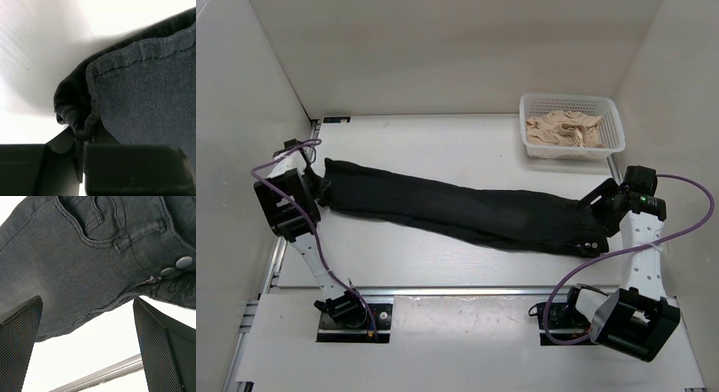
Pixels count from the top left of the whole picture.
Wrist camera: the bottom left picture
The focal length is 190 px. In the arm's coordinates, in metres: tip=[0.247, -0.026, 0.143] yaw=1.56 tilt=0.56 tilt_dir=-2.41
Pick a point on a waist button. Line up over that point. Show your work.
Waist button: pixel (184, 260)
Going straight down, the gripper lands at: (126, 252)
Error right in the picture ~ 0.069 m
Error up in the picture ~ 0.000 m
Picture right, in the arm's axes = (cos(yaw), sin(yaw)) = (cos(1.56), sin(1.56)) = (0.011, 1.000)
Picture up, in the arm's axes = (-sin(yaw), cos(yaw)) = (-1.000, 0.011)
Move = error right * picture right + error up * picture up = 0.069 * (0.011, 1.000) + 0.000 * (-1.000, 0.011) = (0.001, 0.069) m
Goal = tip + move = (0.247, -0.026) + (0.001, 0.069) = (0.248, 0.043) m
Length of the move = sqrt(0.001**2 + 0.069**2) = 0.069 m
Lined up to begin with (within 0.02 m)? 0.069 >= 0.02, so no
